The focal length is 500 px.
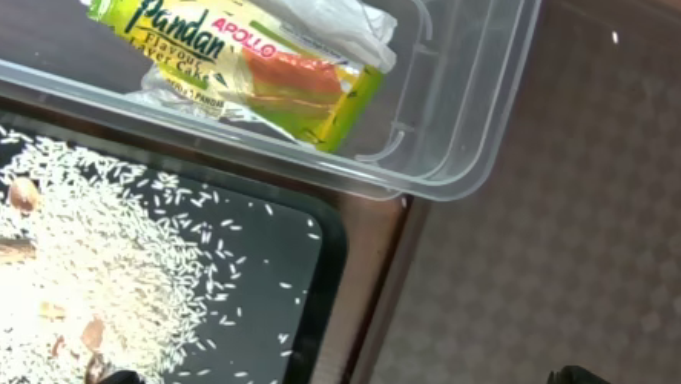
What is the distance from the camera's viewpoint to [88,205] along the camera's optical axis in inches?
10.78

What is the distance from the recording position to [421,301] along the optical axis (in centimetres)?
29.6

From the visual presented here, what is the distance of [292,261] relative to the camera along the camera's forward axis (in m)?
0.288

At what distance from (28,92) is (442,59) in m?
0.229

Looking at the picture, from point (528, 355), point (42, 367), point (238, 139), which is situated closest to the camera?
point (238, 139)

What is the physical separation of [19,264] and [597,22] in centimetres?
36.6

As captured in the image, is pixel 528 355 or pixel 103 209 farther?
pixel 528 355

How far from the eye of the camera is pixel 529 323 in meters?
0.304

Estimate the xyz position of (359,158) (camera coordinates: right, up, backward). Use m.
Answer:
(0.011, 0.019, -0.287)

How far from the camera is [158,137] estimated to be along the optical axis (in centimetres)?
27.8

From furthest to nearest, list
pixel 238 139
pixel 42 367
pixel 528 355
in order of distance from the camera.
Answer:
1. pixel 528 355
2. pixel 42 367
3. pixel 238 139

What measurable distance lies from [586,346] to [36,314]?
1.073 feet

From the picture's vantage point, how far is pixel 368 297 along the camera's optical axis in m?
0.292

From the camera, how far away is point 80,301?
27.3 cm

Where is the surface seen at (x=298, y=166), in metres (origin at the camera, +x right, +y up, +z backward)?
(-0.024, 0.014, -0.288)

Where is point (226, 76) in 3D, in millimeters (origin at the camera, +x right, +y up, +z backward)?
(-57, 57, -251)

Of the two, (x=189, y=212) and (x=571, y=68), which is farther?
(x=571, y=68)

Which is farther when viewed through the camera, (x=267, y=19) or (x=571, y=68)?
(x=571, y=68)

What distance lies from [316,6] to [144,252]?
0.162 meters

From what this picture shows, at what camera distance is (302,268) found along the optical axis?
288 mm

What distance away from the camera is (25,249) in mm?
270

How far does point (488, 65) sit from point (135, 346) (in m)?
0.234

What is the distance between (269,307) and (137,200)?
0.095m
